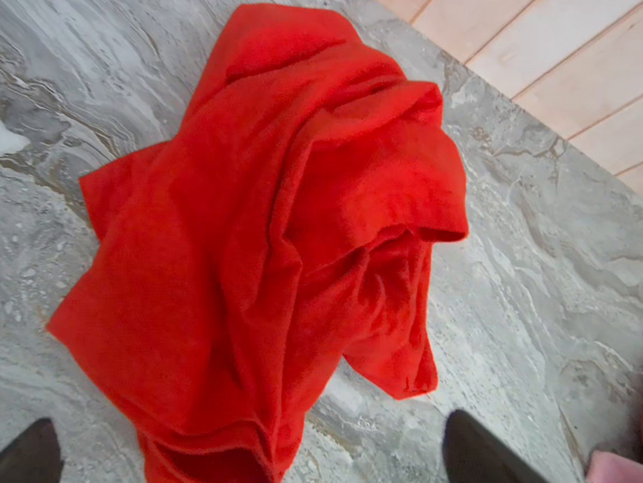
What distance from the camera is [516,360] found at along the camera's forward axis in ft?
1.021

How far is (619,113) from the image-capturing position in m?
0.438

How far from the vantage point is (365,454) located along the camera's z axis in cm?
23.3

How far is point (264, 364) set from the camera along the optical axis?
0.169 meters

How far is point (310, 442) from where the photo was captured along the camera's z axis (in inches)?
8.60

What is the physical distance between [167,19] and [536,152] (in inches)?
14.01

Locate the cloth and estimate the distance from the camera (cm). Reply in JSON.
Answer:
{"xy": [264, 264], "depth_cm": 17.9}

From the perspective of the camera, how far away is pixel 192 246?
179 millimetres

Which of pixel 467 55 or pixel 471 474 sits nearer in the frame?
pixel 471 474

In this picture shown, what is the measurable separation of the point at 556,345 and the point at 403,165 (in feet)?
0.719

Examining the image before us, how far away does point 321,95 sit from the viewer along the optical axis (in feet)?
0.653

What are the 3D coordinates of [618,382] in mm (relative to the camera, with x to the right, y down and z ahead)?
(225, 100, 358)

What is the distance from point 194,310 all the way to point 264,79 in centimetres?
11.5

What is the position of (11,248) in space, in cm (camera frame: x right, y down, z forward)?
(-15.4, 0.4, 16.9)

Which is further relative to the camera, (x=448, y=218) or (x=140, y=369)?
(x=448, y=218)

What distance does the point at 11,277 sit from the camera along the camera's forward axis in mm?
167

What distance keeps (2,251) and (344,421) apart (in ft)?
0.657

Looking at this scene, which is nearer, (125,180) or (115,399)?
(115,399)
